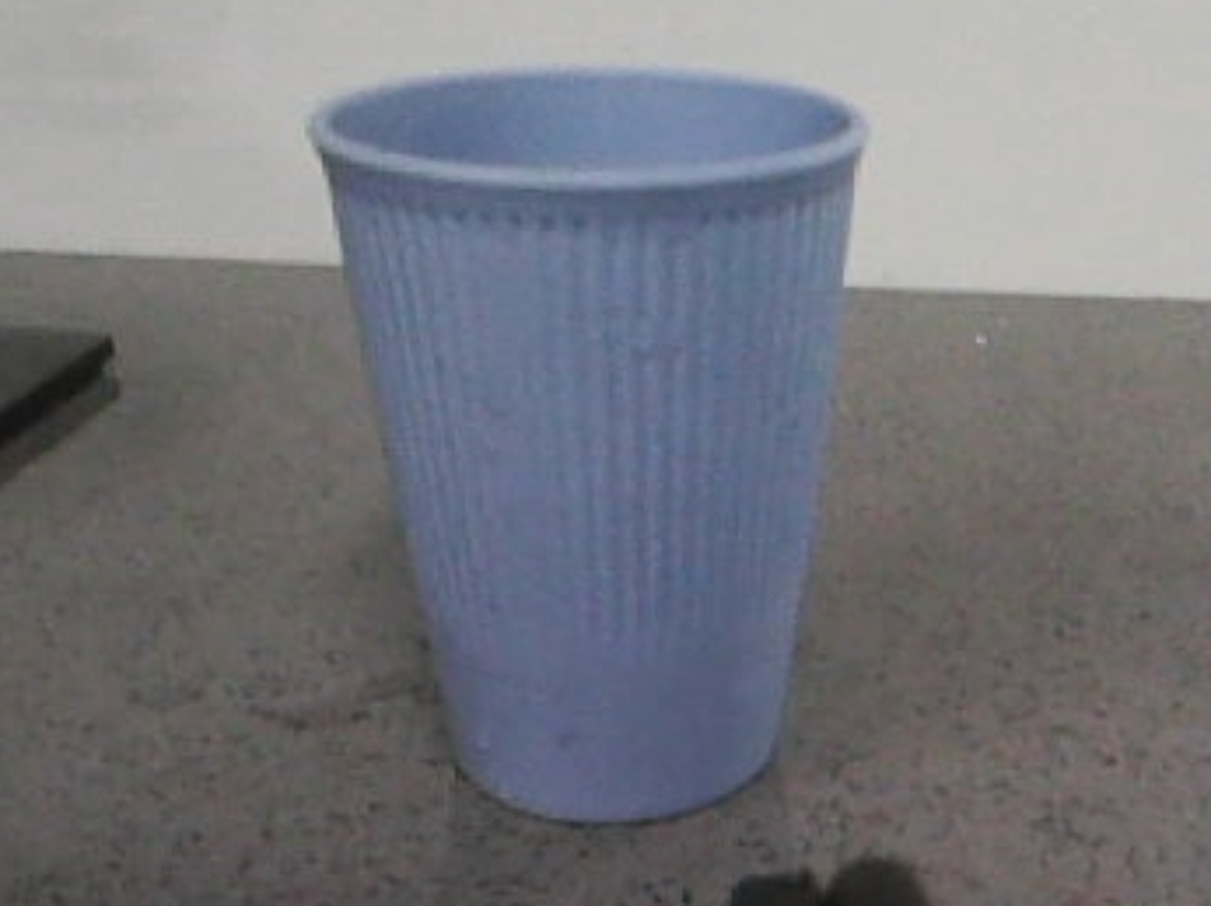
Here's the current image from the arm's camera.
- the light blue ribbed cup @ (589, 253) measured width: 66 millimetres
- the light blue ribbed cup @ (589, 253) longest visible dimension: 126 millimetres
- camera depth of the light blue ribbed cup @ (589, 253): 226 millimetres
